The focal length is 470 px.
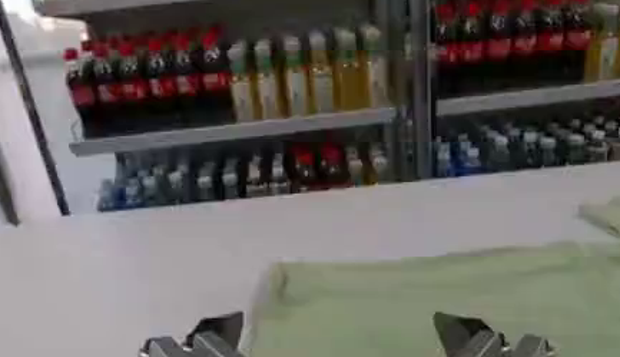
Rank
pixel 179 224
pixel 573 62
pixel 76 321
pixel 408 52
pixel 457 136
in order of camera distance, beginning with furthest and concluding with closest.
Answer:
pixel 457 136, pixel 573 62, pixel 408 52, pixel 179 224, pixel 76 321

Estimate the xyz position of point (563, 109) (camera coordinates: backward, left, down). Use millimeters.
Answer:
(-1543, -825, -223)

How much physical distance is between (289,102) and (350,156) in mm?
253

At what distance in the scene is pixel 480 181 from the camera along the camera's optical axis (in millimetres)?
594

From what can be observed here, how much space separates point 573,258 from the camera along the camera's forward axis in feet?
1.36

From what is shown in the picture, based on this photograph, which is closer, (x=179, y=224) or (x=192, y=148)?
(x=179, y=224)

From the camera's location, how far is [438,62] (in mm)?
1271

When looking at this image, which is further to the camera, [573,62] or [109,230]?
[573,62]

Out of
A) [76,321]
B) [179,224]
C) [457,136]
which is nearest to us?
[76,321]

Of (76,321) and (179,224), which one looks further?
(179,224)

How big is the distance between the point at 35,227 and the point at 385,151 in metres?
1.01

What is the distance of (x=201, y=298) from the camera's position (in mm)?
416

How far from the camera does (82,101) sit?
126.3cm

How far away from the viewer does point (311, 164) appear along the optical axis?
4.429ft

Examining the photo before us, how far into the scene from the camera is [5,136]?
1.91 m

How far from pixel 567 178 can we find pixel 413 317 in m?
0.34

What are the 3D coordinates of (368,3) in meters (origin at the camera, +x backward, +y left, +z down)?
(-1.482, -0.181, -0.535)

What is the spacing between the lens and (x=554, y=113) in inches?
60.65

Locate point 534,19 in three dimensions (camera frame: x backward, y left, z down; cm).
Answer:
(-127.3, -59.8, -42.1)

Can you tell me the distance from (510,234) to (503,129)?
108.3cm

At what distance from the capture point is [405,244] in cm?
46.9

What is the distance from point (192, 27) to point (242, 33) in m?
0.15

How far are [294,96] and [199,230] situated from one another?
79.4 centimetres
